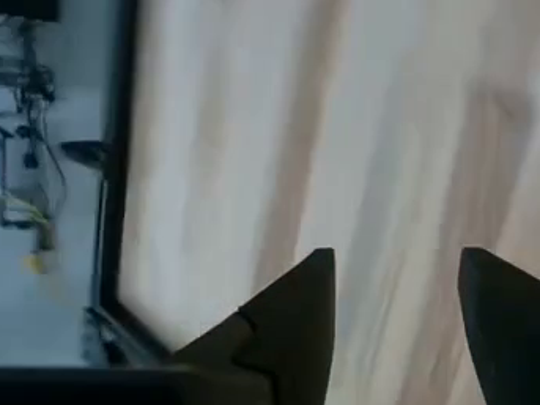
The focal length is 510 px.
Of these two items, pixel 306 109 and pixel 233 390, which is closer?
pixel 233 390

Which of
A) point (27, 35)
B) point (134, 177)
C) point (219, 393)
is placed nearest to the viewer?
point (219, 393)

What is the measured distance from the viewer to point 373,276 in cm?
30.5

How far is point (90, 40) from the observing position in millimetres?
2554

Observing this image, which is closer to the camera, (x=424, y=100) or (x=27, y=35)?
(x=424, y=100)

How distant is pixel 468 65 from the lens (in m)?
0.238

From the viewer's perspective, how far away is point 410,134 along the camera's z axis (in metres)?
0.270

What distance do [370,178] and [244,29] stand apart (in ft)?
0.479

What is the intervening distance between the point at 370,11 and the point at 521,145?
11.4 cm

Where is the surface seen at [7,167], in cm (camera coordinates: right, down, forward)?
(-150.6, -20.7, 323.6)

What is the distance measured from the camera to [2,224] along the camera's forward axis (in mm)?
3427

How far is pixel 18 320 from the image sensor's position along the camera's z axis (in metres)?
3.527

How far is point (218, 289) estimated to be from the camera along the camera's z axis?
1.418ft

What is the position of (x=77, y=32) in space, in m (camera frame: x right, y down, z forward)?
(-0.922, -0.834, 2.634)

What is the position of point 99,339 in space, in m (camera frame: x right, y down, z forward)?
(-0.171, 0.141, 0.565)

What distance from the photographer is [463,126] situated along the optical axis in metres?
0.245

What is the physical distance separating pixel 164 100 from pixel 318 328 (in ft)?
1.289

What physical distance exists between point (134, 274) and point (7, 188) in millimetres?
3060

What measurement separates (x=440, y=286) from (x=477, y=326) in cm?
19.1

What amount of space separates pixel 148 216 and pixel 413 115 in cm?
30.5

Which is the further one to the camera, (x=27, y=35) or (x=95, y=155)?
(x=27, y=35)

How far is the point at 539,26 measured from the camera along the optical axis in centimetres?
20.9

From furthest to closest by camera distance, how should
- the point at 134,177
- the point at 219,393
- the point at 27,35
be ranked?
the point at 27,35 > the point at 134,177 > the point at 219,393
